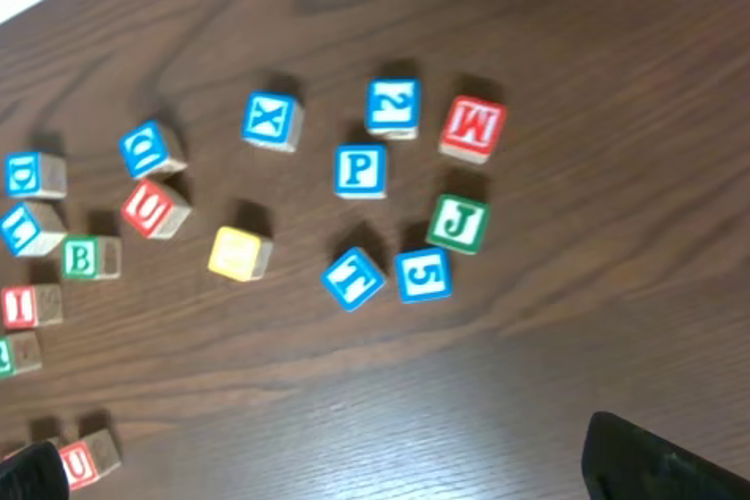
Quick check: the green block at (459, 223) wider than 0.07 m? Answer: No.
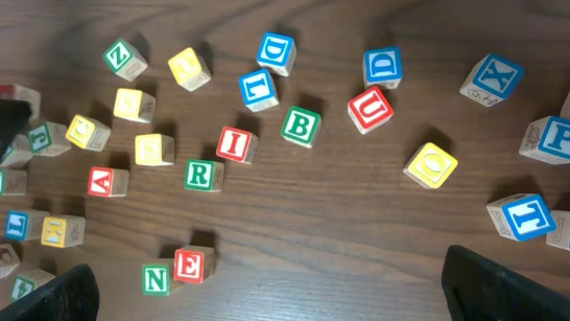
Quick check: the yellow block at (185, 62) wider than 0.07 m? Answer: No.
